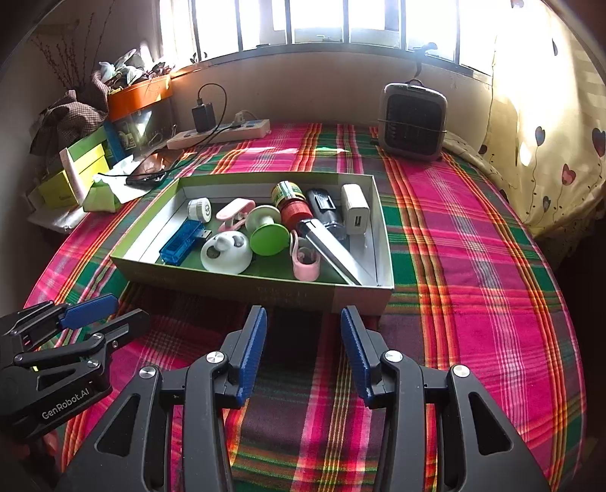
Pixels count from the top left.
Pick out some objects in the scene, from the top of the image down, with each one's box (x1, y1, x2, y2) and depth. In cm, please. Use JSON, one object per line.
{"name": "gray portable heater", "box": [378, 44, 447, 160], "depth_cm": 29.9}
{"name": "black plastic device", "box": [192, 100, 216, 133], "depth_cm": 42.7}
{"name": "white power strip", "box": [167, 119, 270, 149], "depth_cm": 42.7}
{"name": "smartphone", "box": [126, 149, 184, 190], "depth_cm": 33.8}
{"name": "green cardboard box", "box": [111, 172, 394, 315], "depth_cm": 14.1}
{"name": "white USB charger", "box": [341, 184, 370, 235], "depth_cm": 19.4}
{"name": "black plastic device", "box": [306, 189, 347, 241], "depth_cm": 21.1}
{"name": "pink plastic clip", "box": [216, 198, 256, 233], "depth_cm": 20.8}
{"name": "white round plastic object", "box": [187, 198, 212, 223], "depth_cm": 22.1}
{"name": "white round plastic object", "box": [200, 231, 253, 274], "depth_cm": 18.2}
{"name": "pink plastic clip", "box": [290, 231, 321, 282], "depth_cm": 17.8}

